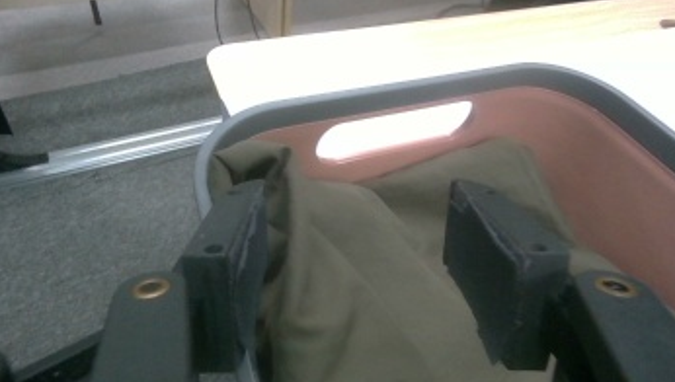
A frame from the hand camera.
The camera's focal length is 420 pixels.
Roughly how much farther back than pixel (379, 172) is pixel (326, 10)? Roughly is fine.
Around 1518 millimeters deeper.
Tell which is farther away: pixel (420, 137) or the garment located at (361, 312).
It's pixel (420, 137).
Is pixel (408, 67) or is pixel (432, 361) the farther one from the camera?
I'd go with pixel (408, 67).
How do pixel (391, 193) and pixel (151, 28) compare, which is closer to the camera?
Pixel (391, 193) is nearer the lens.
Find the distance between pixel (391, 193) and the garment located at (361, 312). Roughly is fine.
roughly 100 millimeters
